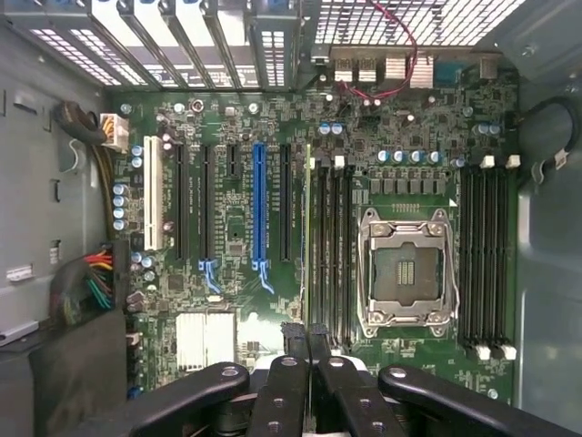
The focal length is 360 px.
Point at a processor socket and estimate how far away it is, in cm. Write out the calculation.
Pixel: (406, 286)
Edge pixels: (406, 221), (408, 325)
Apparent size = sqrt((408 - 406)**2 + (325 - 221)**2) = 104 px
Physical size ~ 8.2 cm
Depth = focal length * physical size / apparent size = 360 * 8.2 / 104 = 28.4 cm
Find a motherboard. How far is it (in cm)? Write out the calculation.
Pixel: (326, 205)
Edge pixels: (127, 238), (515, 235)
Apparent size = sqrt((515 - 127)**2 + (238 - 235)**2) = 388 px
Physical size ~ 31.0 cm
Depth = focal length * physical size / apparent size = 360 * 31.0 / 388 = 28.8 cm
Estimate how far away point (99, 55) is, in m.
0.218
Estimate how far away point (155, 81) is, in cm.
26.3
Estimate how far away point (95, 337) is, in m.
0.221
